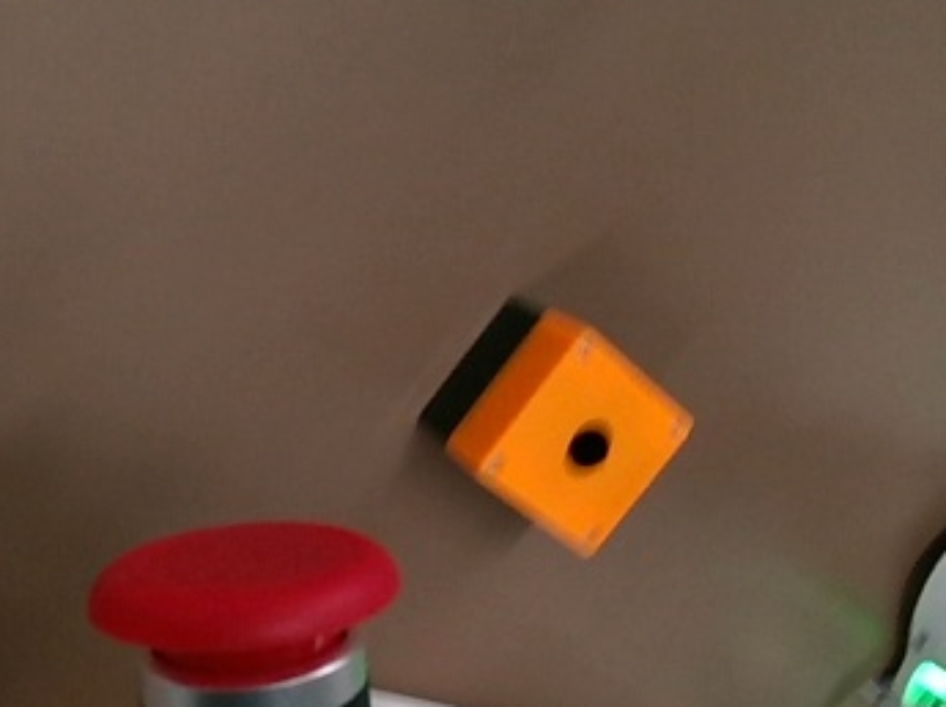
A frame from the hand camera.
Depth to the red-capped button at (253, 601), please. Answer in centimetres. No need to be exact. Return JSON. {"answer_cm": 12}
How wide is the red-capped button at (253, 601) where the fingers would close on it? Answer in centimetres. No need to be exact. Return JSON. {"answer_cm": 4}
